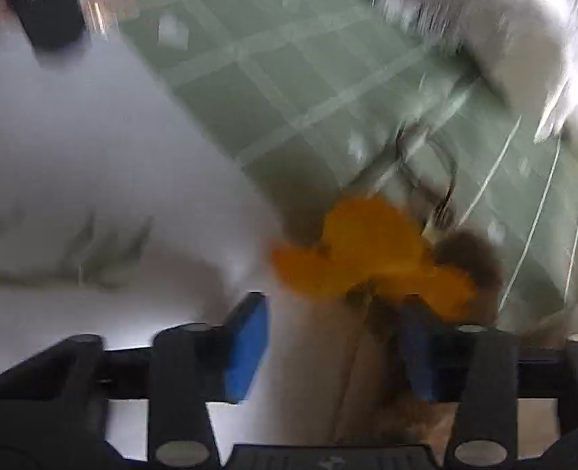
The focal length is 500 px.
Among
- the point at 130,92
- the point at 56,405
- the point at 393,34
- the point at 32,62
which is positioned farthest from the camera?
the point at 393,34

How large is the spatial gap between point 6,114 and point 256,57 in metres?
0.13

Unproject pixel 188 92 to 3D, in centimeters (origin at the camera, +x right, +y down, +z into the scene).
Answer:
(-4.2, -5.8, 20.2)

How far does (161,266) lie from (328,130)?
0.12 metres

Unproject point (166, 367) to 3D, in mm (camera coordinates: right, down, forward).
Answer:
(-21, 22, 82)

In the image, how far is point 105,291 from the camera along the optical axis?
0.15 m

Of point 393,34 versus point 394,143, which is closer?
point 394,143

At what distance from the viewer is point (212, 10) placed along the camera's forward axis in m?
0.24

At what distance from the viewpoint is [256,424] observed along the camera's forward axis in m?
0.15

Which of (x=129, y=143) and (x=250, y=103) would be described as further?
(x=250, y=103)

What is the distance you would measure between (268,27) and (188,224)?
133 mm

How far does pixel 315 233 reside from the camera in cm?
20.6

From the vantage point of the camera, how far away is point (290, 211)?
0.668ft

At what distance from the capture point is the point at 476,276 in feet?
0.63

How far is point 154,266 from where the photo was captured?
160mm

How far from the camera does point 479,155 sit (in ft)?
1.03

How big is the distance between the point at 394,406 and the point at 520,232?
7.20 inches

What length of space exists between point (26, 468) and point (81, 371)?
0.091 ft

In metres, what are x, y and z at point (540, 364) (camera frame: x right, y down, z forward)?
(0.045, 0.024, 0.082)

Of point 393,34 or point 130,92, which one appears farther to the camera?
point 393,34

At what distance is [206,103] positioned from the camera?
0.674 ft

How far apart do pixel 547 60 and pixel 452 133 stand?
0.08 meters

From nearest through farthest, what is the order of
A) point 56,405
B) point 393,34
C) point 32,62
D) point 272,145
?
point 56,405 < point 32,62 < point 272,145 < point 393,34
